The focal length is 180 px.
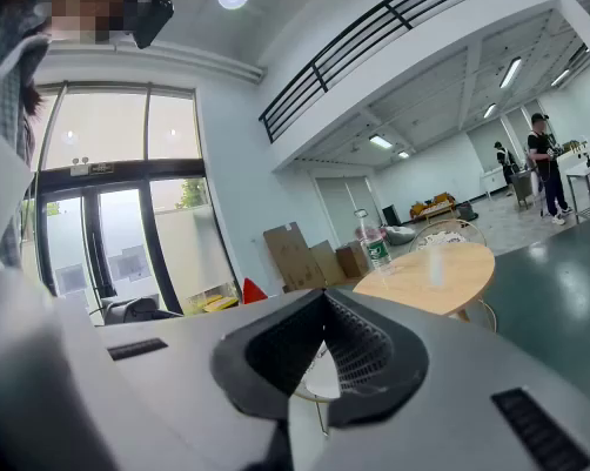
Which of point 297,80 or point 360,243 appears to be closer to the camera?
point 297,80

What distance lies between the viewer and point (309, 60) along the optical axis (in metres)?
2.14

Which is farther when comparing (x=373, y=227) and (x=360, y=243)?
(x=360, y=243)

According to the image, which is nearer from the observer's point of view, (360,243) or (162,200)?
(162,200)

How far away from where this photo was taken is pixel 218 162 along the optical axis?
2.65m

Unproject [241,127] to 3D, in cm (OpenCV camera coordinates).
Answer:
(-109.1, -201.5, 300.3)

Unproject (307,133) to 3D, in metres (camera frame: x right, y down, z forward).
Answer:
(0.151, -1.535, 2.399)

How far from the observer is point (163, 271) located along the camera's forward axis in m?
2.10

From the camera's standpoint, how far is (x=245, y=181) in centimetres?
287.9

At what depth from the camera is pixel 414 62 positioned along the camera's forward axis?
1066mm

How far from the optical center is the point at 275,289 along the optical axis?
2.82 metres

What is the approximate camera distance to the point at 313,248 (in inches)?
134.16

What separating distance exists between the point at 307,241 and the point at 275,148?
183.4 cm

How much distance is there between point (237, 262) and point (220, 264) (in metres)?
0.35

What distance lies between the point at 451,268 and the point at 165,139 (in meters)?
3.77

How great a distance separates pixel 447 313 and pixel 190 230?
2939 millimetres

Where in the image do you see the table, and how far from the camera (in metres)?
(430, 273), 0.543 metres

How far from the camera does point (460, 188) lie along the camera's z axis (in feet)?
13.39
